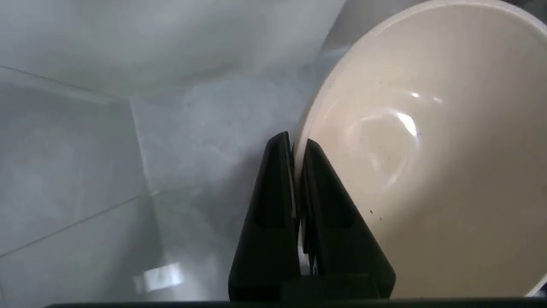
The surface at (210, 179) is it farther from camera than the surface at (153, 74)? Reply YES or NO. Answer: YES
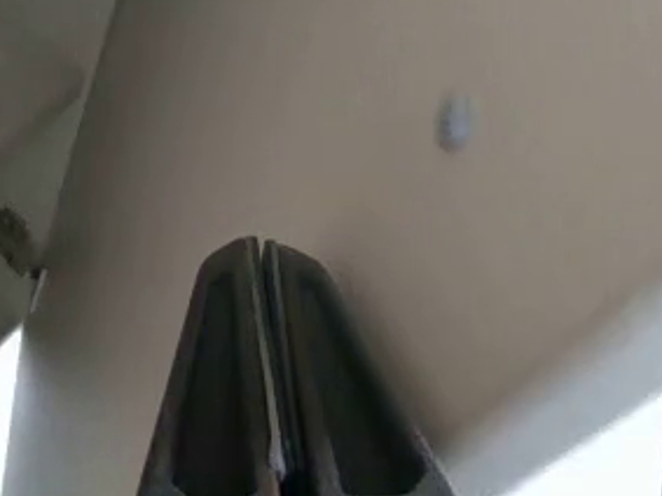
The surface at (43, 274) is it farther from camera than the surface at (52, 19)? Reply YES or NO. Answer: YES
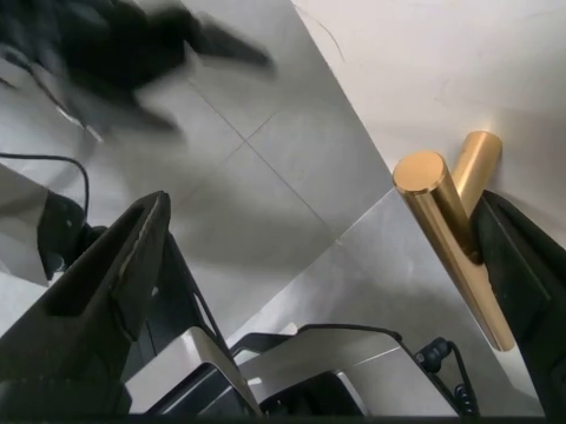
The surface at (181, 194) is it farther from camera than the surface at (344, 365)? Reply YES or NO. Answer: YES
